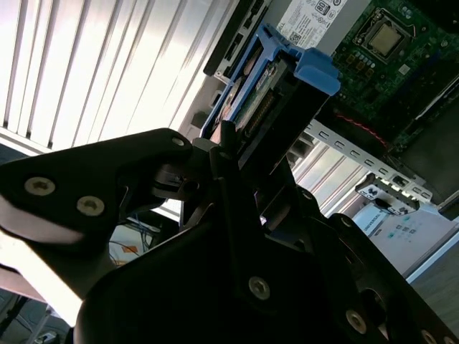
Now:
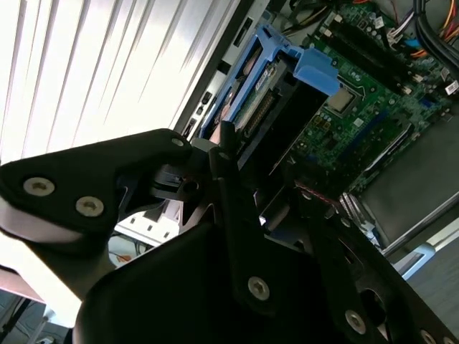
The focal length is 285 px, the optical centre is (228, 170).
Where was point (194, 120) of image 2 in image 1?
[240, 36]
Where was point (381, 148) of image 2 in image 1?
[436, 92]
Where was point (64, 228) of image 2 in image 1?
on the gripper
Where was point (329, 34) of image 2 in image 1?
out of view
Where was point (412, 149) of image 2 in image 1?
out of view
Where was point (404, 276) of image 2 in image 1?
[439, 251]
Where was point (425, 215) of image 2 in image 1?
out of view
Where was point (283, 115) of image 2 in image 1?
moved
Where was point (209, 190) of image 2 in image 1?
on the gripper
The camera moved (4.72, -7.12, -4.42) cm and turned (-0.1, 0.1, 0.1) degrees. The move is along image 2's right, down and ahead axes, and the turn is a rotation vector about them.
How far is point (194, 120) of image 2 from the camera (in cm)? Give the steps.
In image 1: (240, 36)
Lens distortion: small
With the camera's turn undone = (240, 36) rotated by (0.1, -0.1, -0.1) degrees = (239, 35)
Parallax in y = 35 − 120 = -85 px
Pixels from centre = 35 − 170 = -135 px
Depth = (focal length × move down − pixels from centre × move ahead) / parallax = (285 × (-7.12) − (-135) × (-4.42)) / (-85) = (-2029.2 − 596.7) / (-85) = -2625.9 / (-85) = 30.9 cm
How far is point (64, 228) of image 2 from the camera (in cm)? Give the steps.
In image 1: it moves with the camera, so can't triangulate
Depth ≈ 6.2 cm
